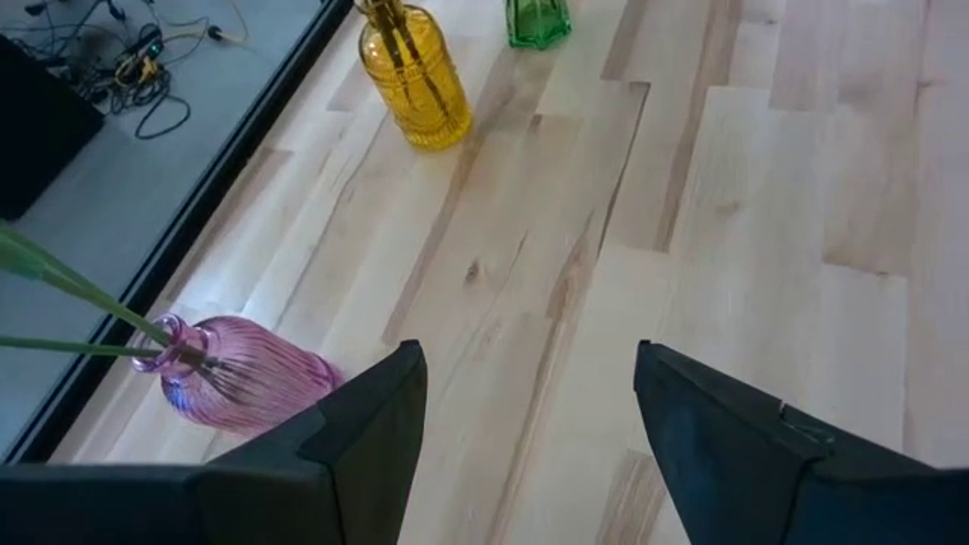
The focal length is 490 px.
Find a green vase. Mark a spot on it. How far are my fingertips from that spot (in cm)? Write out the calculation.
Where the fingertips would meet: pixel (534, 362), depth ≈ 11.0 cm
Green vase: pixel (539, 24), depth ≈ 43.5 cm
Forward = object depth - fingertip depth = 43.5 - 11.0 = 32.5 cm
Right of the fingertips ≈ 3.5 cm
Down from the fingertips ≈ -24.4 cm
Straight-line distance = √(forward² + right² + down²) = √(32.5² + 3.5² + (-24.4)²) = 40.8 cm
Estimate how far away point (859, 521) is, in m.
0.05
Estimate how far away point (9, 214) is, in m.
2.05
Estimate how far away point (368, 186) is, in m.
0.42
